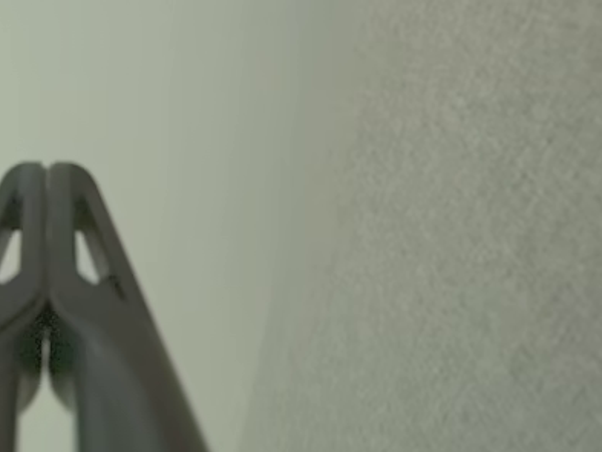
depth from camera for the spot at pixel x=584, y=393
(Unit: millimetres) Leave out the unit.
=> 229
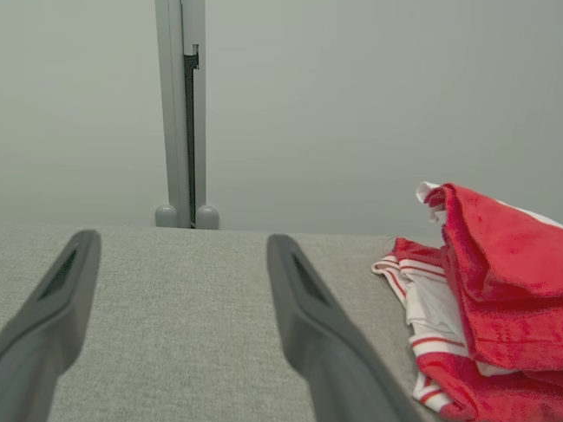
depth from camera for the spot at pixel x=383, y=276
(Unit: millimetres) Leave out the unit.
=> 378
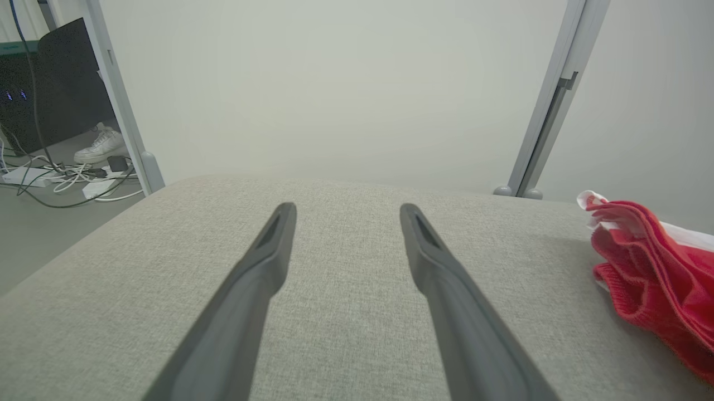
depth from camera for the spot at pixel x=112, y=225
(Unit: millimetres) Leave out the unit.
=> 315
